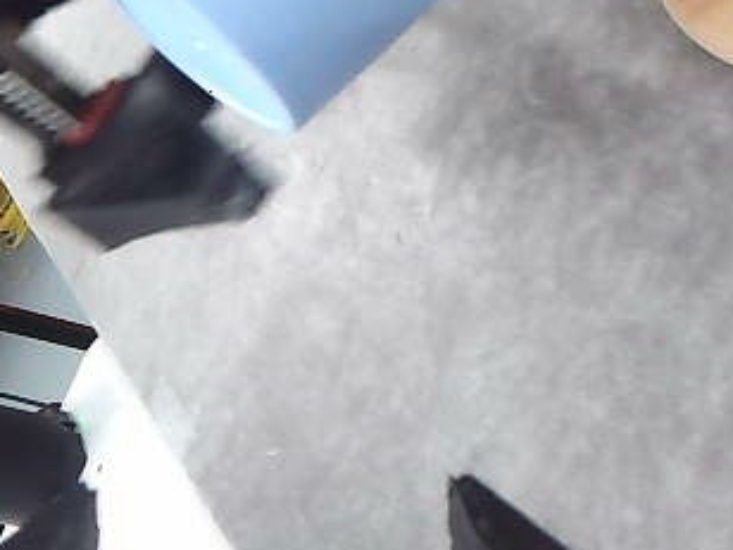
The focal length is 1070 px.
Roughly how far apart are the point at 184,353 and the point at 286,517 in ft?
0.409

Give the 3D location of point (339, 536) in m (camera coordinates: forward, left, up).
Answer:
(0.383, 0.010, -0.093)

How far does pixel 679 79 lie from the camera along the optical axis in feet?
1.045

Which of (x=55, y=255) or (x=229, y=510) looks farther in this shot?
(x=55, y=255)

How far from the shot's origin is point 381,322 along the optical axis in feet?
1.295

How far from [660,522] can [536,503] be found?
0.137ft

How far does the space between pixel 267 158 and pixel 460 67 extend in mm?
126

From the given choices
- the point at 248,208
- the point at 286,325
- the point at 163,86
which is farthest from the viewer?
the point at 286,325

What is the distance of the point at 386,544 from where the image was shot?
0.363 m

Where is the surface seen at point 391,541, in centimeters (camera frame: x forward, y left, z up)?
(36.1, -0.8, -8.9)

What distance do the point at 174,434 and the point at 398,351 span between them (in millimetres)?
155

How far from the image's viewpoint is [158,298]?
543 millimetres

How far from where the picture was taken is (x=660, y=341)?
0.300 m

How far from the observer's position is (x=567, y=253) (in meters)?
0.334

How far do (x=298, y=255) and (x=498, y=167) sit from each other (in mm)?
112

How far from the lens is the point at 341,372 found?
406mm

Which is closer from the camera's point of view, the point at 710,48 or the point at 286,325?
the point at 710,48

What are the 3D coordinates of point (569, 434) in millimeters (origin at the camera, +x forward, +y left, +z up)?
(315, -58, -45)

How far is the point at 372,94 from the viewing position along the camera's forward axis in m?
0.439

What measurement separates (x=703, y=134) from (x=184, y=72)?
148 millimetres

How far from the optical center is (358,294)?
41.1 centimetres

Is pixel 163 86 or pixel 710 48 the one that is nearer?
pixel 163 86

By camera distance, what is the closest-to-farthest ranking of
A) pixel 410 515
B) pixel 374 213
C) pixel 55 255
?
pixel 410 515
pixel 374 213
pixel 55 255
